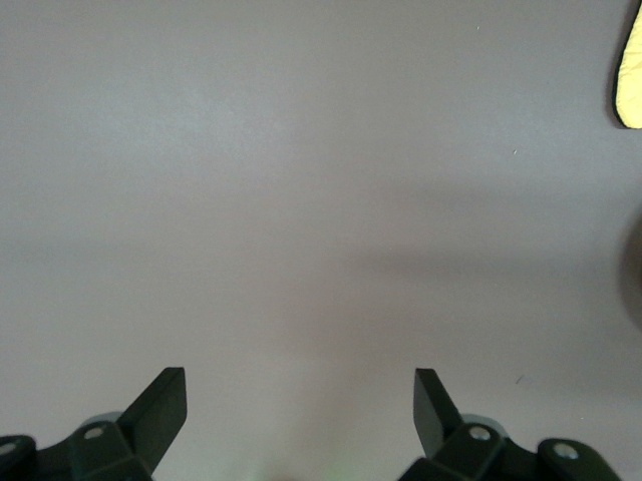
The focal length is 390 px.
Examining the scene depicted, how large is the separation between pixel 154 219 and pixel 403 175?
385mm

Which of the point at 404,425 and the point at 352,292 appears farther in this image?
the point at 404,425

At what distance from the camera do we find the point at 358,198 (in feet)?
1.927

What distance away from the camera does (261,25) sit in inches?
21.07

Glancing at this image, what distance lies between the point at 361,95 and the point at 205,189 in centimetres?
26.9

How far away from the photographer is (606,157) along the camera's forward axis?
57.4 centimetres

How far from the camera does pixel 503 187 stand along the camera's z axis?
0.584 m

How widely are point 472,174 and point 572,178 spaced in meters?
0.151

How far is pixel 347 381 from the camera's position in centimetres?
65.8

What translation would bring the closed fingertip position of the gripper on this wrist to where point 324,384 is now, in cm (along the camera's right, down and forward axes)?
(1.1, 17.5, 49.5)

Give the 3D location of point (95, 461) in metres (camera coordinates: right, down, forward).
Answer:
(-0.055, 0.052, 0.092)

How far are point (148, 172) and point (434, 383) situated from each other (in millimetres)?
561

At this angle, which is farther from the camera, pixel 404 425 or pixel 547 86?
pixel 404 425

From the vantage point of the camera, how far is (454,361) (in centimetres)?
64.9

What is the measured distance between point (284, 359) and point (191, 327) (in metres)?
0.162

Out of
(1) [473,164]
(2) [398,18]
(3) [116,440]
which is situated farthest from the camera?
(1) [473,164]

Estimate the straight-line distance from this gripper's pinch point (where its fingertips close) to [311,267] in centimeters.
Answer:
44.6

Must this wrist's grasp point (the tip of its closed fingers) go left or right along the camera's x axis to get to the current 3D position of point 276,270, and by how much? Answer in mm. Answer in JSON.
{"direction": "left", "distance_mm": 65}

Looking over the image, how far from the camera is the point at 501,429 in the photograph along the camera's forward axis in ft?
2.225

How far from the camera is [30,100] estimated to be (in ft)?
1.834

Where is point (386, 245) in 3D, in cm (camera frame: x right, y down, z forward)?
(9.7, 0.0, 60.3)

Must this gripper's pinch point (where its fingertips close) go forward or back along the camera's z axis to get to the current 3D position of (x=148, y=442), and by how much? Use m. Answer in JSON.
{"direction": "back", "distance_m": 0.041}

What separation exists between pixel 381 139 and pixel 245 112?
202 millimetres

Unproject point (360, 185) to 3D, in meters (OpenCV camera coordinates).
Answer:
(0.055, -0.088, 0.583)

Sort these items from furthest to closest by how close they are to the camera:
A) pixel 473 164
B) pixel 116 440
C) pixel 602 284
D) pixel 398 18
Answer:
pixel 602 284
pixel 473 164
pixel 398 18
pixel 116 440

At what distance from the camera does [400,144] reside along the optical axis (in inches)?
22.44
